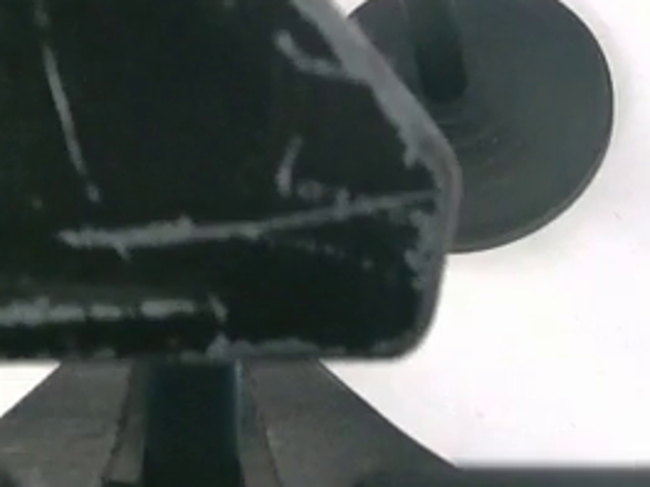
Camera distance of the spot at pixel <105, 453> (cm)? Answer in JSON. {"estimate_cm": 8.0}
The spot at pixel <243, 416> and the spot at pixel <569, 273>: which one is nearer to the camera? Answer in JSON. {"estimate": "spot at pixel <243, 416>"}
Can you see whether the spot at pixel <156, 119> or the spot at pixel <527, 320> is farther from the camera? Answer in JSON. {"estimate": "spot at pixel <527, 320>"}
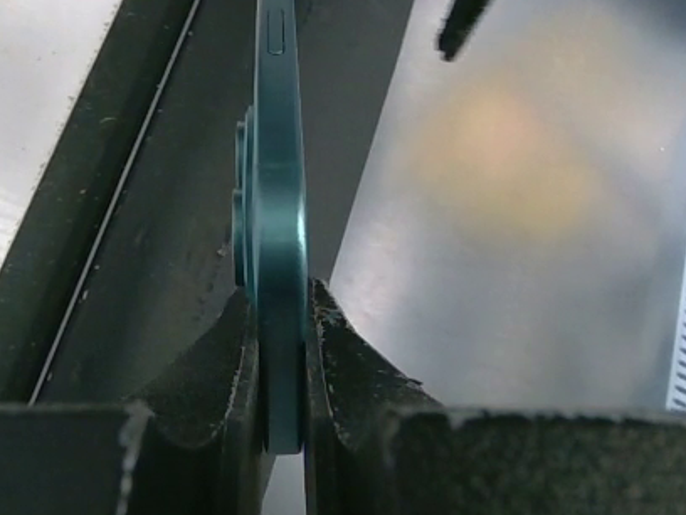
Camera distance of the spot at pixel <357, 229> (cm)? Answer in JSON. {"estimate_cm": 40.1}
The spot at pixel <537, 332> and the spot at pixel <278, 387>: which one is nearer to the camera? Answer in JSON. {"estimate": "spot at pixel <278, 387>"}
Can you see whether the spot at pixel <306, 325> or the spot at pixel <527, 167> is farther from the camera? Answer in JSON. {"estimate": "spot at pixel <527, 167>"}
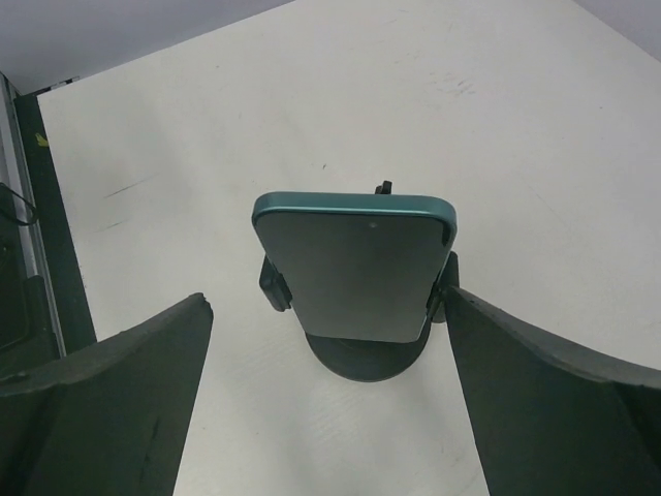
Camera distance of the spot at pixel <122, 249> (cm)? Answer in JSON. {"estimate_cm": 40.7}
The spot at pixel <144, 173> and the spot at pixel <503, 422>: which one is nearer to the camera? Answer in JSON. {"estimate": "spot at pixel <503, 422>"}
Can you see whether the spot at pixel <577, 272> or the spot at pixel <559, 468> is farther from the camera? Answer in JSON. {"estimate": "spot at pixel <577, 272>"}
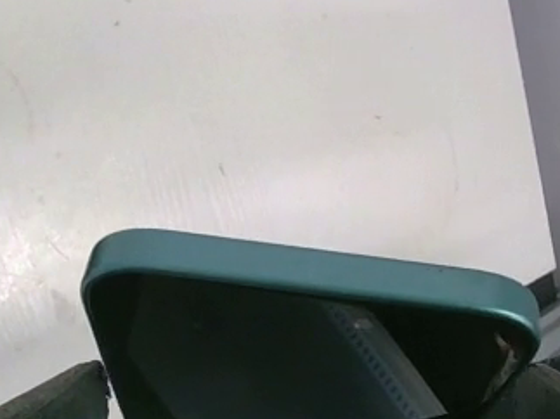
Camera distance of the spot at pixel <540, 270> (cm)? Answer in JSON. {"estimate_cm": 66.6}
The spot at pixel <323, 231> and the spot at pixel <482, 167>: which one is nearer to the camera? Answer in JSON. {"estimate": "spot at pixel <323, 231>"}
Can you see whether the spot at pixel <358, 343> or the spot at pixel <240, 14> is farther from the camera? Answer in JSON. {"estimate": "spot at pixel <240, 14>"}
